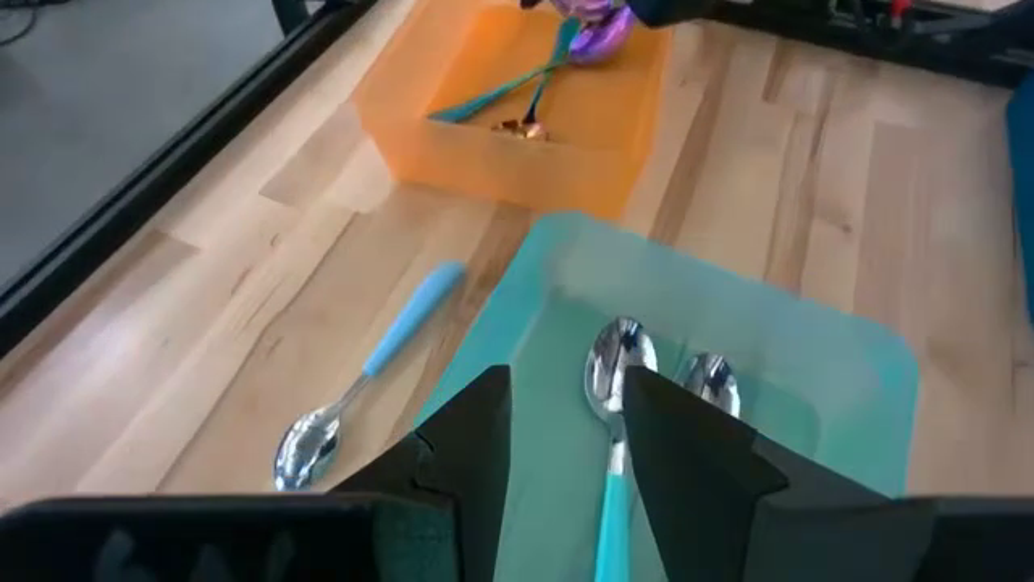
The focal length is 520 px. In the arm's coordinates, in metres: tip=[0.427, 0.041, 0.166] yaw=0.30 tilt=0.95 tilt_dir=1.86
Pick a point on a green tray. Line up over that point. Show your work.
Green tray: at (840, 364)
Where the gripper would land: (539, 536)
Gap right in the picture ~ 0.148 m
Gap up in the picture ~ 0.070 m
Picture right, in the arm's axes = (cos(yaw), sin(yaw)) = (cos(0.30), sin(0.30)) = (0.955, 0.296)
Picture up, in the arm's axes = (-sin(yaw), cos(yaw)) = (-0.296, 0.955)
Move = gap right * picture right + gap up * picture up = 0.148 * (0.955, 0.296) + 0.070 * (-0.296, 0.955) = (0.121, 0.111) m
Target = tip + move = (0.427, 0.041) + (0.121, 0.111) = (0.548, 0.152) m
Length of the move = sqrt(0.121**2 + 0.111**2) = 0.164 m
Lined up before the move (within 0.02 m)? 0.164 >= 0.02, so no
